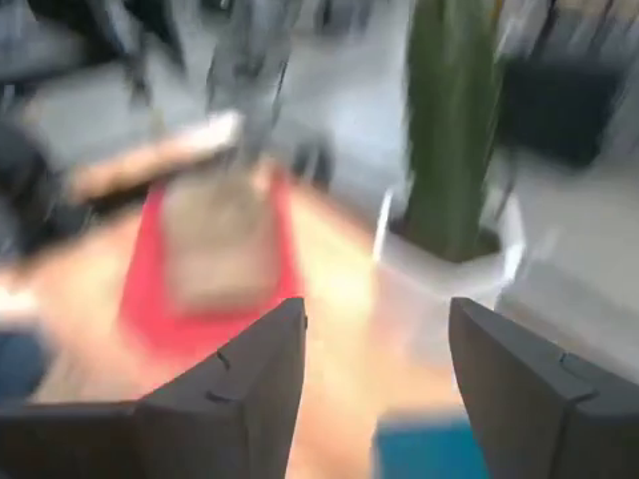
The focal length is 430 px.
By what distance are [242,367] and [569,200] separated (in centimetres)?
240.2

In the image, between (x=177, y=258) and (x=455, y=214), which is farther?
(x=177, y=258)

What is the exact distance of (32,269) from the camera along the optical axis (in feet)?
1.96

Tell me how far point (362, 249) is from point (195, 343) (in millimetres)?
250

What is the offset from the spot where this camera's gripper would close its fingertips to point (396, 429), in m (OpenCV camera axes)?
(0.050, 0.145, 0.260)

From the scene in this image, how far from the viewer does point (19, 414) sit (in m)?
0.04

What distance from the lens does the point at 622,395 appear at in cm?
5.8

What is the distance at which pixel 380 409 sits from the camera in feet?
1.36

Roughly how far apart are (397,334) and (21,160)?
51.6cm

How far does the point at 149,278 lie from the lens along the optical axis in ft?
1.66

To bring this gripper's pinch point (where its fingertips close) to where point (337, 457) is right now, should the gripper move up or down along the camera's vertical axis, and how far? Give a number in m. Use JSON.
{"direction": "down", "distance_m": 0.177}

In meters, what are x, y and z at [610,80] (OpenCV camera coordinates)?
(1.431, -0.783, 2.036)

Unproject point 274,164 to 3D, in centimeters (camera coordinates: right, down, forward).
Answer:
(-7.7, -13.2, 76.5)

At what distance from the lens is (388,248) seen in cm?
38.9

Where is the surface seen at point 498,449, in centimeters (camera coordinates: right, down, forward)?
(3.4, 4.0, 7.9)

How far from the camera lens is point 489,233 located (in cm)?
39.5

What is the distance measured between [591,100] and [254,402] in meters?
2.60

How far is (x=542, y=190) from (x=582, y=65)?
2.114 ft

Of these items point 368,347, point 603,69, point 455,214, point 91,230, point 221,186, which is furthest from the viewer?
point 603,69

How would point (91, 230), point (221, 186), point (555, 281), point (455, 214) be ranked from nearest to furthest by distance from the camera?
point (455, 214)
point (221, 186)
point (91, 230)
point (555, 281)

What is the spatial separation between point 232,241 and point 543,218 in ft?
6.27

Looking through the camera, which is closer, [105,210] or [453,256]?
[453,256]

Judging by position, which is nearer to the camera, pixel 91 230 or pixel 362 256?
pixel 362 256

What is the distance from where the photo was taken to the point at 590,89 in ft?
6.92

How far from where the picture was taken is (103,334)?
19.88 inches

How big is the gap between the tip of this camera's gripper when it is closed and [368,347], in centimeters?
37.9

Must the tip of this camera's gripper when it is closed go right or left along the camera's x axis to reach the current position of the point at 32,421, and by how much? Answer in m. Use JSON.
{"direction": "left", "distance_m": 0.039}
